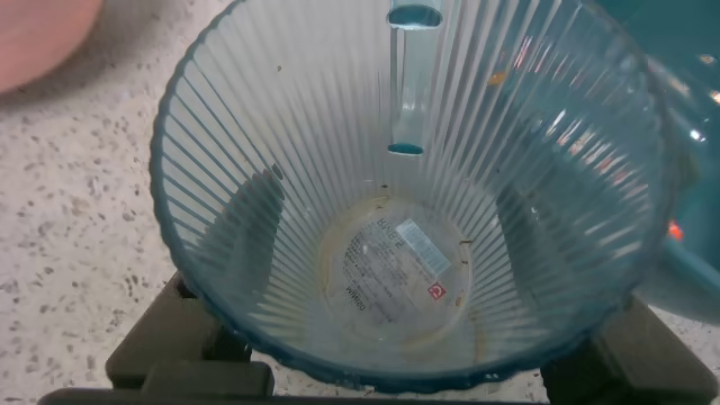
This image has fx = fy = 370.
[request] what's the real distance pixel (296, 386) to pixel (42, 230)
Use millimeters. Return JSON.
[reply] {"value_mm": 130}
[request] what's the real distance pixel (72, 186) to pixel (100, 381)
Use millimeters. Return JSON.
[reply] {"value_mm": 87}
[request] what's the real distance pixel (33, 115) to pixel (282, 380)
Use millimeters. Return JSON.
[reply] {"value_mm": 171}
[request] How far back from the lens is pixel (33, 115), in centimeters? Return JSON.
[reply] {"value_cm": 17.2}
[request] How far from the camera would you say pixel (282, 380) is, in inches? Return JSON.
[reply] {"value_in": 6.2}
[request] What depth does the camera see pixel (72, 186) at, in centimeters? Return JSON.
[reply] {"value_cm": 16.6}
